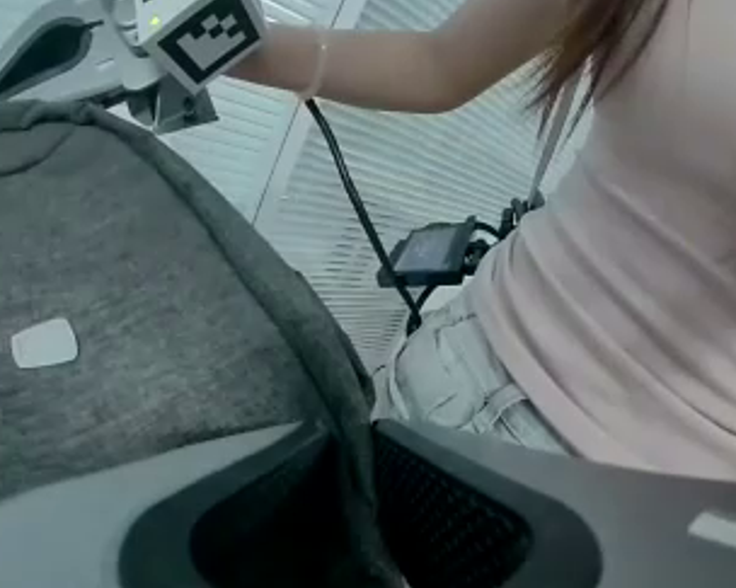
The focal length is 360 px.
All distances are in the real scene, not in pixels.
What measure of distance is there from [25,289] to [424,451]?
0.146 m

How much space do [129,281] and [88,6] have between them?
200 mm

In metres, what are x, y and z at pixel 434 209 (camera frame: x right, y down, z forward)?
(0.175, -0.218, 0.921)

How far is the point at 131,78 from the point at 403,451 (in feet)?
0.757

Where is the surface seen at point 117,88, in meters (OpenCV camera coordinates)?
(-0.147, -0.118, 0.165)

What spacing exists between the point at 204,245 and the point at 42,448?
0.091 metres

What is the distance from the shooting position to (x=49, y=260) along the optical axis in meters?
0.115

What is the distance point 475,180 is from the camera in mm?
935

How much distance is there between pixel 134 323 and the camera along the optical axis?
0.372ft

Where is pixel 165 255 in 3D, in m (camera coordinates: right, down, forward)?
(-0.080, -0.014, 0.131)

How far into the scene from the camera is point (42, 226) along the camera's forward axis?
0.122 metres

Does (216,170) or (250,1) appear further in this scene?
(216,170)

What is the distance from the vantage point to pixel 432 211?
923 millimetres

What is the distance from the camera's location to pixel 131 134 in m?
0.153

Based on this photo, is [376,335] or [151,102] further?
[376,335]

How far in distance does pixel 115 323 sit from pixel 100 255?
34 mm

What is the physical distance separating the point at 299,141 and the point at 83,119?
440 millimetres

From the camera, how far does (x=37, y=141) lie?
139 mm

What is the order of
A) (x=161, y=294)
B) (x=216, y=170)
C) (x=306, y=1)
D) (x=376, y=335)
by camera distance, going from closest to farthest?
(x=161, y=294) → (x=306, y=1) → (x=216, y=170) → (x=376, y=335)

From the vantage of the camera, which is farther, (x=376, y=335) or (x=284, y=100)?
(x=376, y=335)

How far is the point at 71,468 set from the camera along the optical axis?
0.082m

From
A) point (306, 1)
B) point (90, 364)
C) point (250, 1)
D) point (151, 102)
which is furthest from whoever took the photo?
point (306, 1)

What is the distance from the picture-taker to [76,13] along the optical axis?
5.85 inches
